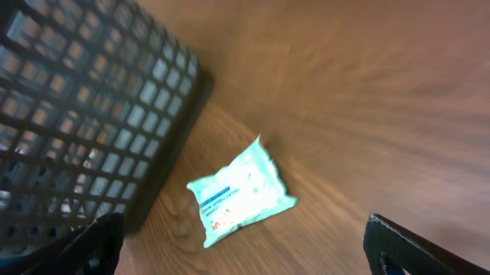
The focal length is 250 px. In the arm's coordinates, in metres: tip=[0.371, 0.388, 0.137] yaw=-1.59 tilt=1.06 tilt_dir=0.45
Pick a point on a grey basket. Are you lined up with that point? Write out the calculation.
Grey basket: at (101, 79)
Where the gripper would land if lowered straight down: (358, 244)
Offset right in the picture: about -0.214 m
Offset up in the picture: about 0.178 m
Picture right, in the arm's axes = (cos(yaw), sin(yaw)) = (cos(-1.59), sin(-1.59)) = (-0.019, -1.000)
Picture up, in the arm's axes = (-sin(yaw), cos(yaw)) = (1.000, -0.019)
Move = offset right * picture right + offset up * picture up = -0.214 * (-0.019, -1.000) + 0.178 * (1.000, -0.019) = (0.182, 0.211) m
New position = tip + move = (0.371, 0.388) + (0.182, 0.211) = (0.553, 0.599) m
Length of the move = sqrt(0.182^2 + 0.211^2) = 0.279 m
Lined up (within 0.02 m)? 0.279 >= 0.02, so no
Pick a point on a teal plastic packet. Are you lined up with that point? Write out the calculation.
Teal plastic packet: at (242, 197)
Where the gripper would land if lowered straight down: (358, 244)
Offset right in the picture: about -0.101 m
Offset up in the picture: about 0.047 m
Picture right, in the arm's axes = (cos(yaw), sin(yaw)) = (cos(-1.59), sin(-1.59)) = (-0.019, -1.000)
Picture up, in the arm's axes = (-sin(yaw), cos(yaw)) = (1.000, -0.019)
Move = offset right * picture right + offset up * picture up = -0.101 * (-0.019, -1.000) + 0.047 * (1.000, -0.019) = (0.049, 0.100) m
New position = tip + move = (0.371, 0.388) + (0.049, 0.100) = (0.420, 0.488) m
Length of the move = sqrt(0.049^2 + 0.100^2) = 0.111 m
Lined up (within 0.02 m)? 0.111 >= 0.02, so no
